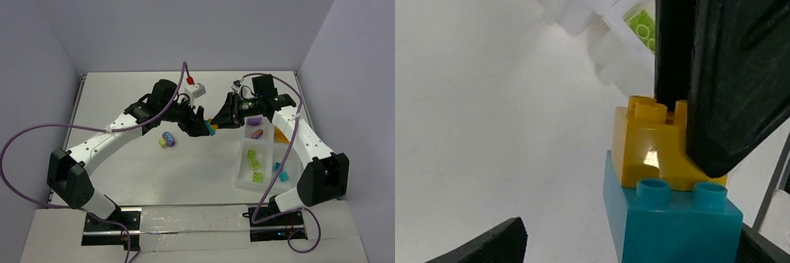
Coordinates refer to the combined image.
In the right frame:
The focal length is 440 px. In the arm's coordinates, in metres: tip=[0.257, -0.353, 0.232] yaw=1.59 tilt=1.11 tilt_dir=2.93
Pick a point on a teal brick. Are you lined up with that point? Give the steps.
Teal brick: pixel (671, 225)
Spot straight below the gripper: (624, 228)
Error right in the picture: about -0.005 m, ignoring height (the point only appears right of the landing spot because of the viewpoint)
Error up in the picture: about -0.002 m
Picture right, in the arm's axes = (cos(yaw), sin(yaw)) = (cos(1.59), sin(1.59)) = (-0.019, 1.000)
Picture up, in the arm's axes = (-sin(yaw), cos(yaw)) = (-1.000, -0.019)
Move = error right * picture right + error up * picture up = -0.005 * (-0.019, 1.000) + (-0.002) * (-1.000, -0.019) = (0.002, -0.005) m
Target = tip + move = (0.257, -0.353) + (0.002, -0.005) = (0.259, -0.358) m
Length of the move = sqrt(0.002^2 + (-0.005)^2) = 0.005 m
Lined up (within 0.02 m)? 0.005 < 0.02, so yes
